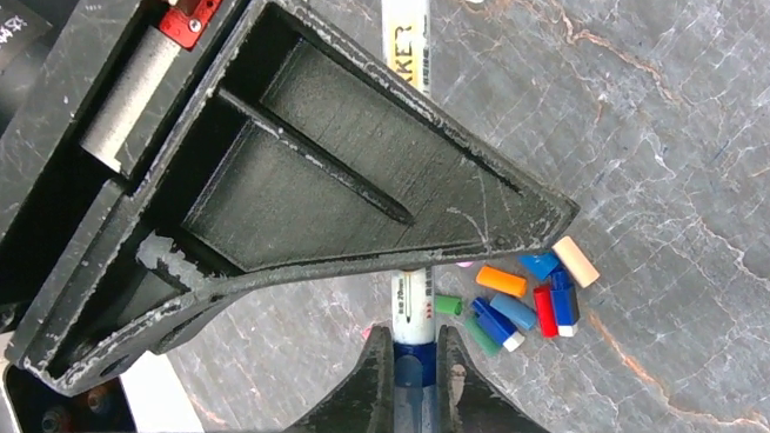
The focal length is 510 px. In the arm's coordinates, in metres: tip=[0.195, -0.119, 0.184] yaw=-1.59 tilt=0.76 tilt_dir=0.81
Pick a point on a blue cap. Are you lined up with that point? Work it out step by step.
Blue cap: at (537, 266)
Going straight down, the gripper lands at: (602, 207)
Gap right in the image ≈ -0.029 m
Gap up in the image ≈ -0.038 m
Image right, in the arm's axes = (cos(yaw), sin(yaw)) = (cos(-1.59), sin(-1.59)) = (-0.019, -1.000)
Image up, in the arm's axes = (-sin(yaw), cos(yaw)) = (1.000, -0.019)
Move = gap right × image right + gap up × image up = -0.029 × (-0.019, -1.000) + (-0.038) × (1.000, -0.019) = (-0.037, 0.030) m
Goal = tip + move = (0.195, -0.119) + (-0.037, 0.030) = (0.158, -0.089) m
Length of the move = √((-0.037)² + 0.030²) = 0.048 m
Lined up (within 0.02 m)? 0.048 ≥ 0.02, so no
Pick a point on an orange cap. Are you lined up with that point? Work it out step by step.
Orange cap: at (500, 280)
Going straight down, the gripper lands at: (602, 207)
Gap right in the image ≈ -0.055 m
Gap up in the image ≈ -0.055 m
Image right, in the arm's axes = (cos(yaw), sin(yaw)) = (cos(-1.59), sin(-1.59)) = (-0.019, -1.000)
Image up, in the arm's axes = (-sin(yaw), cos(yaw)) = (1.000, -0.019)
Move = gap right × image right + gap up × image up = -0.055 × (-0.019, -1.000) + (-0.055) × (1.000, -0.019) = (-0.054, 0.056) m
Goal = tip + move = (0.195, -0.119) + (-0.054, 0.056) = (0.141, -0.063) m
Length of the move = √((-0.054)² + 0.056²) = 0.078 m
Lined up (within 0.02 m)? 0.078 ≥ 0.02, so no
